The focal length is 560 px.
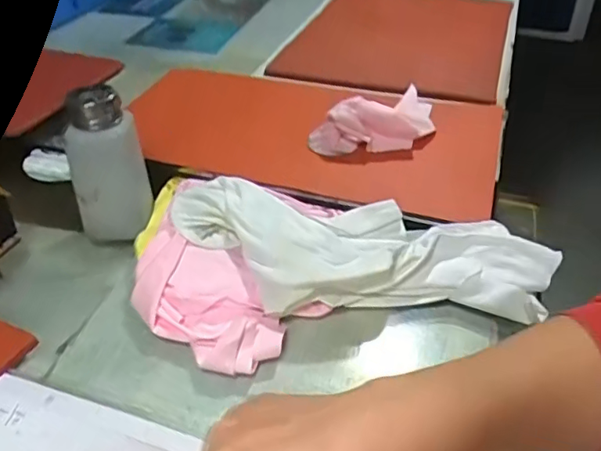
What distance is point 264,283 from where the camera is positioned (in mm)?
416

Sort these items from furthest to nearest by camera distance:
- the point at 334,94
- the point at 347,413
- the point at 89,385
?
the point at 334,94 → the point at 89,385 → the point at 347,413

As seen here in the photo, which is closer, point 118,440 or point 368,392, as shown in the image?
point 368,392

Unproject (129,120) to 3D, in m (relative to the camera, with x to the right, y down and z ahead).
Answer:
(-0.140, -0.085, 0.458)

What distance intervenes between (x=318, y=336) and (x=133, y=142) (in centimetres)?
22.2

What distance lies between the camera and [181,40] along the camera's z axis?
0.845m

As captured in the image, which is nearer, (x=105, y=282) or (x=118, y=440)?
(x=118, y=440)

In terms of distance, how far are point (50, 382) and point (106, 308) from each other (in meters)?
0.076

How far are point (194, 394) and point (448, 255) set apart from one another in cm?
22.5

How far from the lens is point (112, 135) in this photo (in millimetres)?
444

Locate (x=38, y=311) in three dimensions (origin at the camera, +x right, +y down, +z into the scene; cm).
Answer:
(-20.5, 6.7, 44.0)

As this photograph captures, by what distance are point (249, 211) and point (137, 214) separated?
0.098m

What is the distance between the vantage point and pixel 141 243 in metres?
0.466

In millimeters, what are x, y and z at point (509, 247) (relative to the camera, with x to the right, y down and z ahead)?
(167, 18, 447)

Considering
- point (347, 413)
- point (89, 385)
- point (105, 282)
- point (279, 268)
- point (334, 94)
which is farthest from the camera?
point (334, 94)

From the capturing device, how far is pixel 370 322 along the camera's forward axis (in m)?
0.422

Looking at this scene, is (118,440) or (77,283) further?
(77,283)

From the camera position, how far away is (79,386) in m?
0.375

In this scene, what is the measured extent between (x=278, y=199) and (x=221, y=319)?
0.429 ft

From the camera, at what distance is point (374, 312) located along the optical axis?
0.425 meters

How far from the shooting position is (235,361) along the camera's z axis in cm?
37.4

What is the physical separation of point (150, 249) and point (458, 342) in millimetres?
249

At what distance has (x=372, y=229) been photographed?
47.0cm
